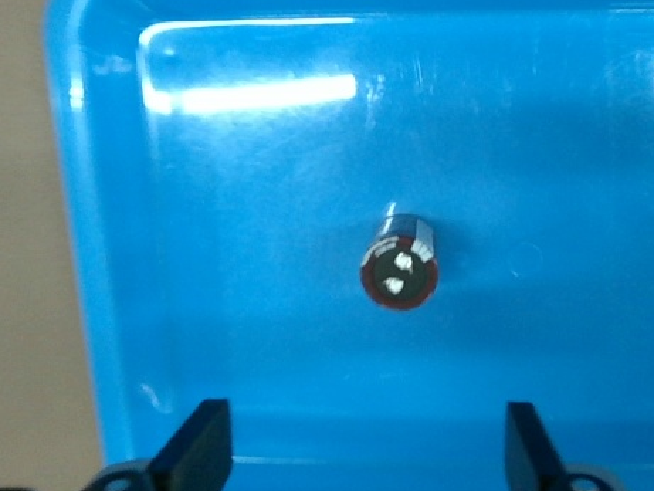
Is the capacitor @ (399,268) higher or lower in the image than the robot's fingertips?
higher
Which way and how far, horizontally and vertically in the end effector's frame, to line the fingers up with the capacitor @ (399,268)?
0.9 cm to the right; 4.4 cm up
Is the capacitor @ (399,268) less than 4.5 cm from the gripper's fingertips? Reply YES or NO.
NO
